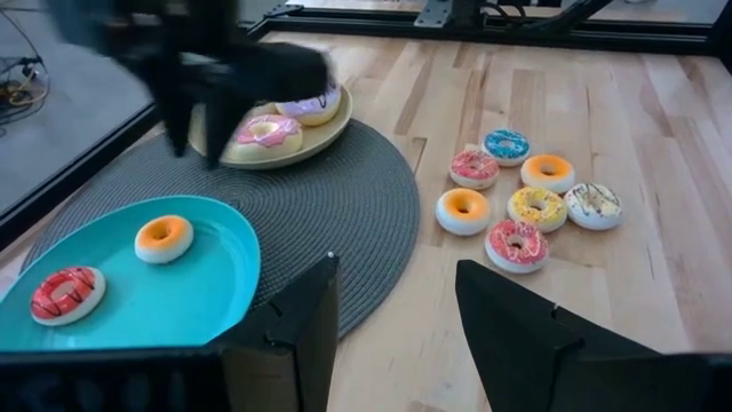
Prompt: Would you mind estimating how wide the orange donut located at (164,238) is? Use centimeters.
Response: Approx. 4.7 cm.

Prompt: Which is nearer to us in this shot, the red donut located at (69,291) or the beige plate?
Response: The red donut.

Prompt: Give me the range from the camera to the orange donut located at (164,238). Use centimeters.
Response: Approx. 31.9 cm.

